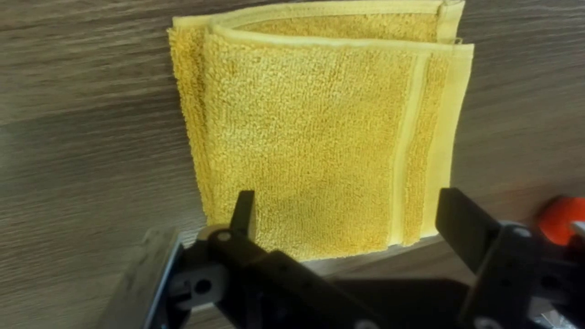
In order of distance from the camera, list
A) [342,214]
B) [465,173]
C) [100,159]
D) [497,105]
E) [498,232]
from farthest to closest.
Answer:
1. [465,173]
2. [497,105]
3. [342,214]
4. [100,159]
5. [498,232]

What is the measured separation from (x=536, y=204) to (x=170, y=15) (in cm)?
33.6

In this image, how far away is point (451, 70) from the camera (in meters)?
0.206

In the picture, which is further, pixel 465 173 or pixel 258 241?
pixel 465 173

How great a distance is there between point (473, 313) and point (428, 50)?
0.164m

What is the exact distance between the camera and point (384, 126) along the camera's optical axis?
211 millimetres

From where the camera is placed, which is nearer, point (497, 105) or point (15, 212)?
point (15, 212)

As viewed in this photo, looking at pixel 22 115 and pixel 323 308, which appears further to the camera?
pixel 22 115

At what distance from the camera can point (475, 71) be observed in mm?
228

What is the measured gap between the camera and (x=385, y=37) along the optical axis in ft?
0.633

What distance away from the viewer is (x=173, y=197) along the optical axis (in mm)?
220

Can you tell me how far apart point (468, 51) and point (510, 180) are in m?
0.140

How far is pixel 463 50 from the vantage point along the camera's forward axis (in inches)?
8.01

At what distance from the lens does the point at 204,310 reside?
0.889 ft

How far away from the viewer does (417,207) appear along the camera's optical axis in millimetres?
237

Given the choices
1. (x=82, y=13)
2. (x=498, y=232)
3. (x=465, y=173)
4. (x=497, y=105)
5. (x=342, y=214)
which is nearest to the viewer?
(x=498, y=232)

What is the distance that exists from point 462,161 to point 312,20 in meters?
0.164

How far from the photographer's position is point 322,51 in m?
0.180

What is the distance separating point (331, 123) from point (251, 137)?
49mm

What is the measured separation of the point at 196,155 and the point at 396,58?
5.12 inches

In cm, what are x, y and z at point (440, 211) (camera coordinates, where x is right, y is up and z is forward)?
(7.0, -2.2, 15.8)

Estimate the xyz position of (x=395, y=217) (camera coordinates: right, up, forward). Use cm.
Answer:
(7.3, -3.7, 23.6)

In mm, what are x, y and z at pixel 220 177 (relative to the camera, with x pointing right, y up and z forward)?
(-41, -8, 196)
